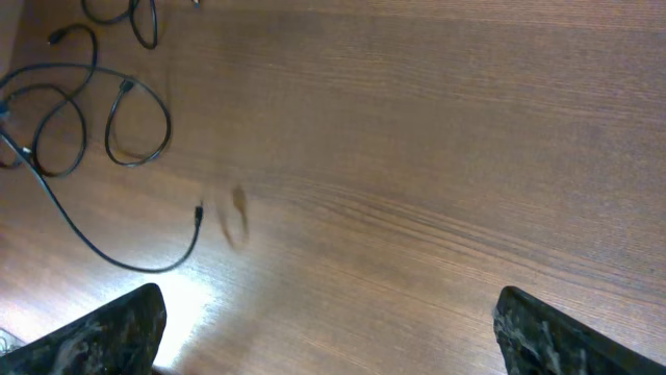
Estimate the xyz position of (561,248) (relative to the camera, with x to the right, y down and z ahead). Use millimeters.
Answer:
(250, 67, 361)

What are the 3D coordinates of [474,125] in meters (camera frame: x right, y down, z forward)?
(0.171, -0.072, 0.401)

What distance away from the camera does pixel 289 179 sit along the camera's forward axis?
47.3cm

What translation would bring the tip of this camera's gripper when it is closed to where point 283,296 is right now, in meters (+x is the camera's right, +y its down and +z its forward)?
(-0.064, 0.116, 0.367)

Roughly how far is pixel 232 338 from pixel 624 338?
0.465 m

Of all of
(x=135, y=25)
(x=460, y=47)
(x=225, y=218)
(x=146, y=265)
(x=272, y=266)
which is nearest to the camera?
(x=460, y=47)

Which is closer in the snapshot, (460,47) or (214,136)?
(460,47)

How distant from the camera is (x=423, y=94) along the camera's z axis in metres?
0.423

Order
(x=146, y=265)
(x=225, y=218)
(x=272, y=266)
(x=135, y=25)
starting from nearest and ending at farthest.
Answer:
(x=272, y=266)
(x=225, y=218)
(x=146, y=265)
(x=135, y=25)

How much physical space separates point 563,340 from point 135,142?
0.641 m

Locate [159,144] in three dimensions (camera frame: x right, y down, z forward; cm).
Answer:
(-28.2, -6.9, 55.6)

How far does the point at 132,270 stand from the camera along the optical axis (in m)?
0.553

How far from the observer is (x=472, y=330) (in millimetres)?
382

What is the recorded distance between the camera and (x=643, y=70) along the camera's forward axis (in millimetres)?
351

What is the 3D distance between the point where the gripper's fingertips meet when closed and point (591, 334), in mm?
60

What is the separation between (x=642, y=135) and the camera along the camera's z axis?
1.136 ft

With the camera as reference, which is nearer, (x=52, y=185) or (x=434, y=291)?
(x=434, y=291)

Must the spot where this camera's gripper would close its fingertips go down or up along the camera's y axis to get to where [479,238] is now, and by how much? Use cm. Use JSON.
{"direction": "down", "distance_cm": 2.5}

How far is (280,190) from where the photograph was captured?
1.563 ft

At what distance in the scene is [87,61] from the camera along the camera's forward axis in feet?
2.068

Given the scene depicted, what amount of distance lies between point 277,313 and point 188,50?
438 millimetres

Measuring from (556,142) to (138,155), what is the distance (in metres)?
0.608

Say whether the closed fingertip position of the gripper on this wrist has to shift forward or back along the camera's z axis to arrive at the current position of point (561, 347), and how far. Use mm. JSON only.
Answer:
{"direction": "back", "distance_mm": 25}

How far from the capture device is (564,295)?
35.6 centimetres

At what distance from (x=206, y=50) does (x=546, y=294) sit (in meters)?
0.576

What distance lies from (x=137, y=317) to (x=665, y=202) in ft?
1.510

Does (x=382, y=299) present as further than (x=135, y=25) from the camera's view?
No
